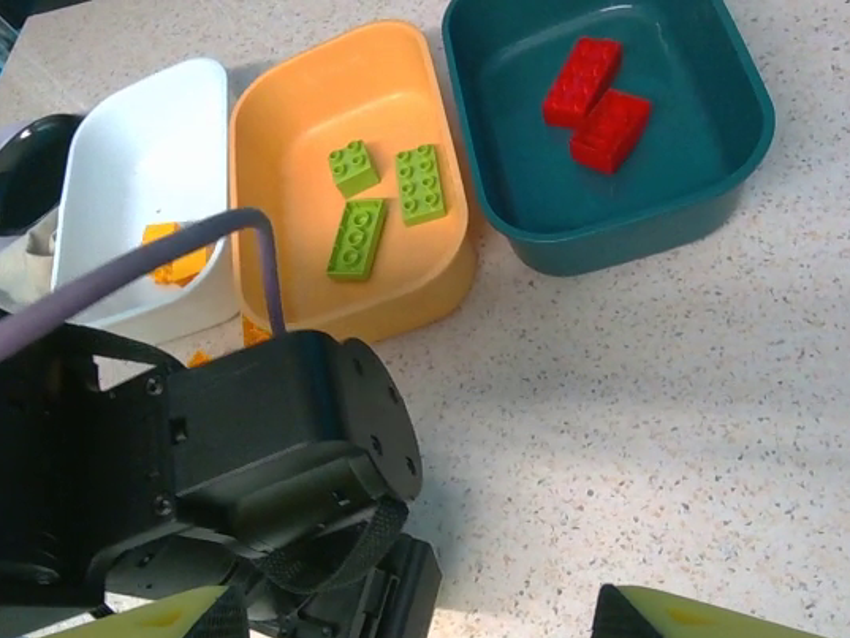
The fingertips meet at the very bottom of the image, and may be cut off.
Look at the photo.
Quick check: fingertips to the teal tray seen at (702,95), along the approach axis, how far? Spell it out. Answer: Thirty-eight centimetres
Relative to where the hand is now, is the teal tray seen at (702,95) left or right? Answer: Right
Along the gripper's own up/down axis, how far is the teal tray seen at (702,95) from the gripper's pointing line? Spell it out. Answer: Up: seven centimetres
